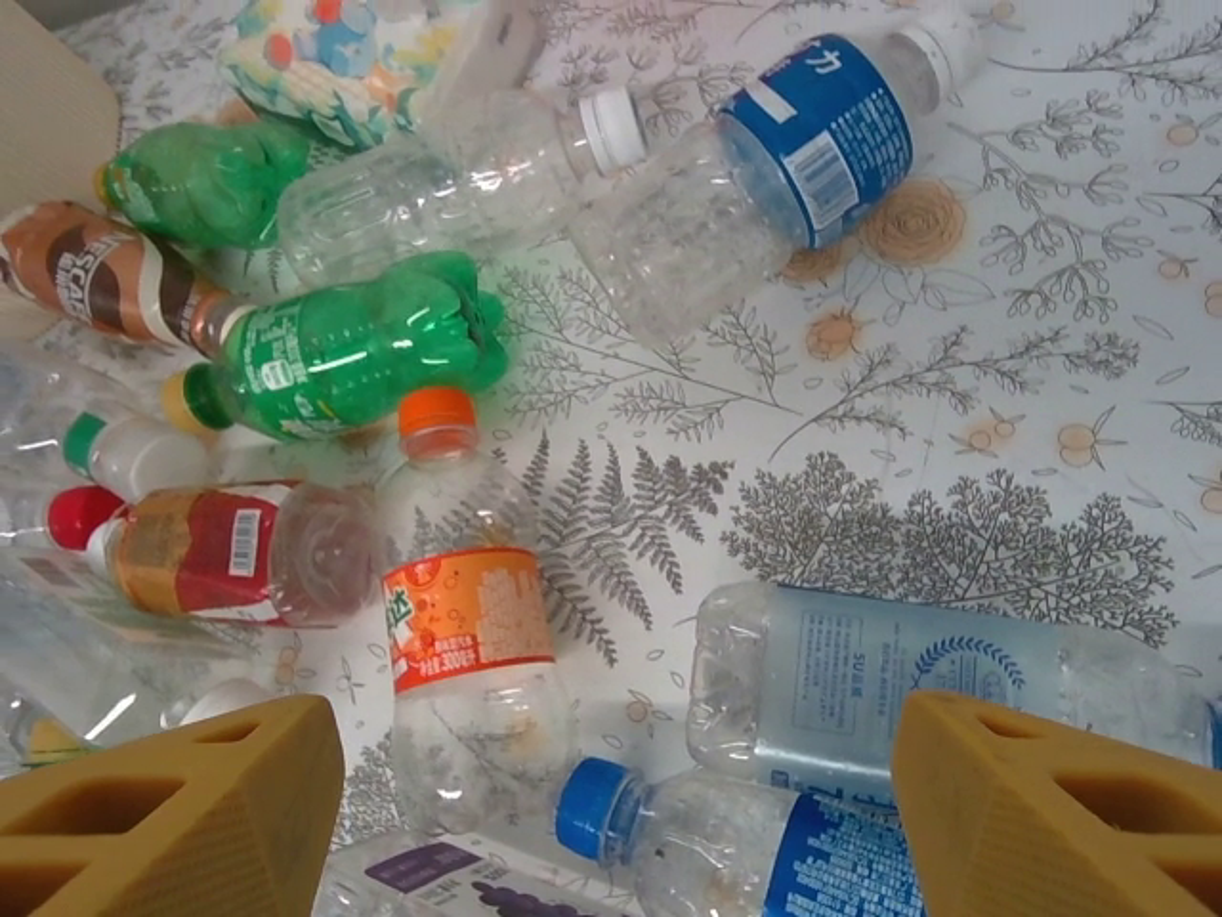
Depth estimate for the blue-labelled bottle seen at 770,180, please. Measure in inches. 10.3 inches
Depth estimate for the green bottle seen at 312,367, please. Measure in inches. 11.8 inches
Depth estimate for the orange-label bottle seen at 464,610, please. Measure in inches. 9.9 inches
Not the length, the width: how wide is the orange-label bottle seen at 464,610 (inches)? 2.1 inches
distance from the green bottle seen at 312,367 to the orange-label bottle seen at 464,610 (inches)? 4.8 inches
